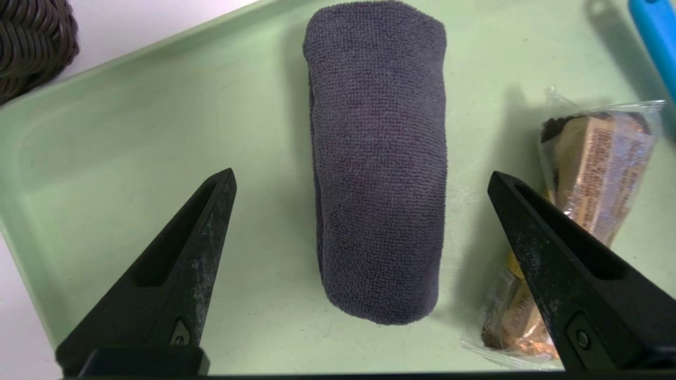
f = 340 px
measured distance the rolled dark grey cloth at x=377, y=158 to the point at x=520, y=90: 4 in
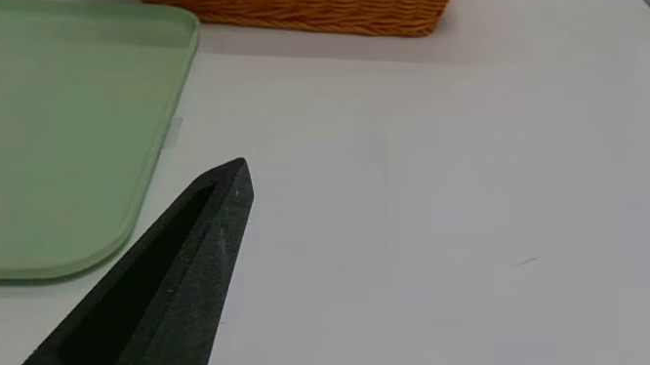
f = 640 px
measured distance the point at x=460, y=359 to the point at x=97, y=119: 10 in
